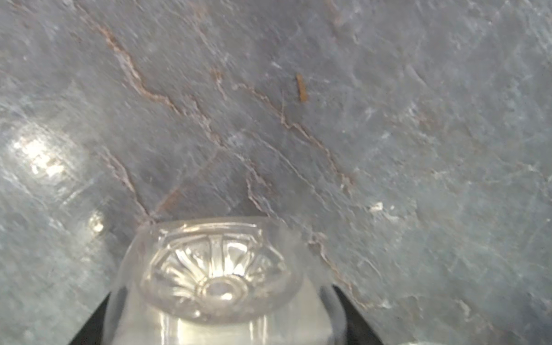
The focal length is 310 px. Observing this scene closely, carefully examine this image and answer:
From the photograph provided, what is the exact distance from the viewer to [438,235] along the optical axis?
0.527ft

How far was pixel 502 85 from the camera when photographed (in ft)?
0.50

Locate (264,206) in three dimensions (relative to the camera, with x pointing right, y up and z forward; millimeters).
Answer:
(-5, -12, 129)

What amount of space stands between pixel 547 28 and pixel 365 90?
89mm

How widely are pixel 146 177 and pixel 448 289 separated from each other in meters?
0.15

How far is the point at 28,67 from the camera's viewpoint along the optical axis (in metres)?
0.09

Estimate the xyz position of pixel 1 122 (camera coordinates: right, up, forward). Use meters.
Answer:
(-0.092, 0.015, 0.088)

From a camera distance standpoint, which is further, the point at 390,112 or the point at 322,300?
the point at 390,112

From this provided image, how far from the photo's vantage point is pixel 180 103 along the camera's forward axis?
107 millimetres

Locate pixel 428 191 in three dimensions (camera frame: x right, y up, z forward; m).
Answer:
(0.065, -0.006, 0.153)

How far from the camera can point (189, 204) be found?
0.386 ft

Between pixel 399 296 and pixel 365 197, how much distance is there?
0.161 ft

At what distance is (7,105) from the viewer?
8.8 cm

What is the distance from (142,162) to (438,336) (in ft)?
0.52

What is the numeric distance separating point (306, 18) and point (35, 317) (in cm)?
14.6

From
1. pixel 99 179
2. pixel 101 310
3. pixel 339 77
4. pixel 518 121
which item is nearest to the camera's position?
pixel 101 310

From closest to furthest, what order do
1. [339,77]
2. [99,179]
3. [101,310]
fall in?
[101,310]
[99,179]
[339,77]

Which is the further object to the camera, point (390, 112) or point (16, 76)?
point (390, 112)

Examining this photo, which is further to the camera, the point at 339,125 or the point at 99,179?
the point at 339,125

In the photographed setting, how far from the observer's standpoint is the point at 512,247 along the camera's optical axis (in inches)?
6.96

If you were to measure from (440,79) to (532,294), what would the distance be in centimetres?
11.7

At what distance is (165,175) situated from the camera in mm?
112

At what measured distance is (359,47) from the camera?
0.413 feet
